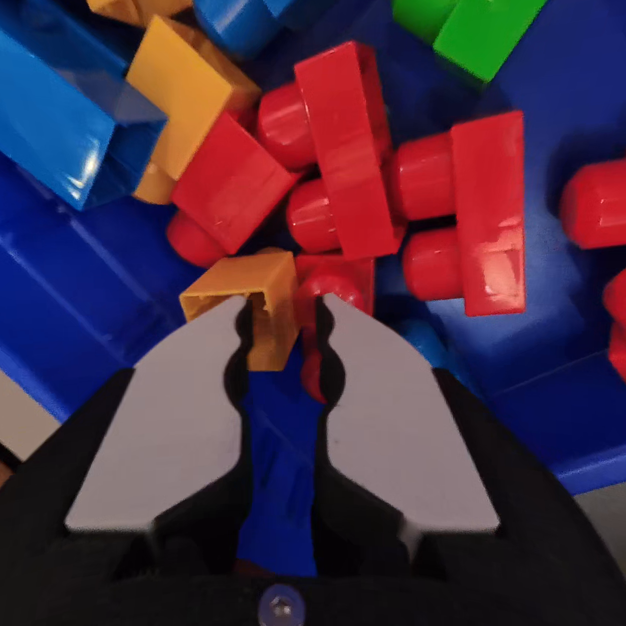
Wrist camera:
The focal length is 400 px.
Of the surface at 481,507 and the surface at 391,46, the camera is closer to the surface at 481,507.
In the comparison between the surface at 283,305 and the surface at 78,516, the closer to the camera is the surface at 78,516.
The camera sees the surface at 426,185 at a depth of 0.136 meters.
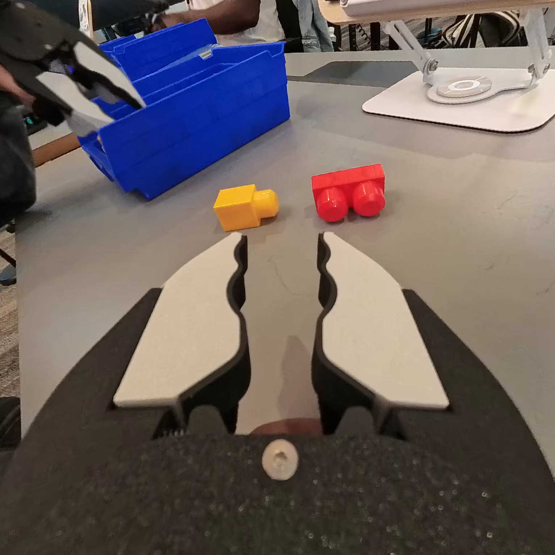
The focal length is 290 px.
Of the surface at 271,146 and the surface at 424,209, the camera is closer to the surface at 424,209.
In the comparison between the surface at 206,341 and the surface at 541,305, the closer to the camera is the surface at 206,341.
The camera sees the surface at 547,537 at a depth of 0.046 meters.
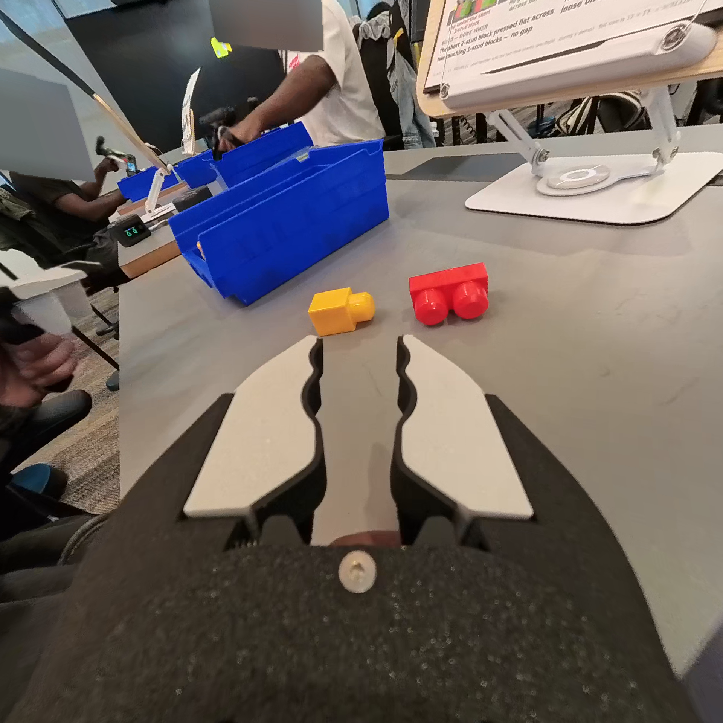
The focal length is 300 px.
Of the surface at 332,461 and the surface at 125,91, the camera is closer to the surface at 332,461.
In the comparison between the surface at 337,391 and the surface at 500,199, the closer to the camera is the surface at 337,391.
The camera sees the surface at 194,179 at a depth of 1.359 meters.
